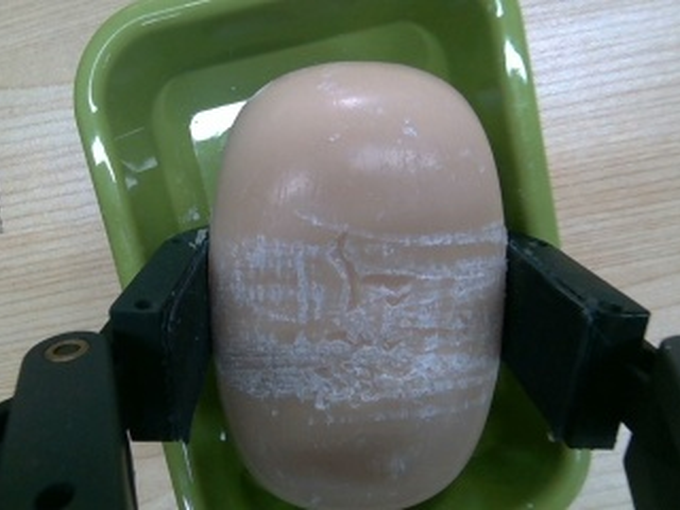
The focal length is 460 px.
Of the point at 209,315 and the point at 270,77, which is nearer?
the point at 209,315

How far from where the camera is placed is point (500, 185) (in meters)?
0.10

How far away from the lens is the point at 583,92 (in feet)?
0.42

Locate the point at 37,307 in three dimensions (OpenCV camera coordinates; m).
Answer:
(-0.089, 0.015, 0.129)

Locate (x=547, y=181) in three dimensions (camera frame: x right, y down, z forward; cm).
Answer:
(4.2, -1.5, 9.6)

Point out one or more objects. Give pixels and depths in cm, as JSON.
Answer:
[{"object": "green dish", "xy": [105, 128], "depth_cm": 8.7}, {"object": "soap bar", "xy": [355, 264], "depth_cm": 7.1}]

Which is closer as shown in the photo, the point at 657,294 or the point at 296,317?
the point at 296,317

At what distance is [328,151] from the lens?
0.07 metres

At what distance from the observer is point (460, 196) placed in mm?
75

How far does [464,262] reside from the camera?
0.249ft

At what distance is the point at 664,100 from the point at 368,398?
0.12 meters

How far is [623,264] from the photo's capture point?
5.30 inches

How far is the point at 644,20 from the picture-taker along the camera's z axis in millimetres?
128

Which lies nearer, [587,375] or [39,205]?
[587,375]

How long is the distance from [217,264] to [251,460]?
3.5 centimetres

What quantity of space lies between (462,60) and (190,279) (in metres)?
0.07

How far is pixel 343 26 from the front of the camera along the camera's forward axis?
10.7 cm
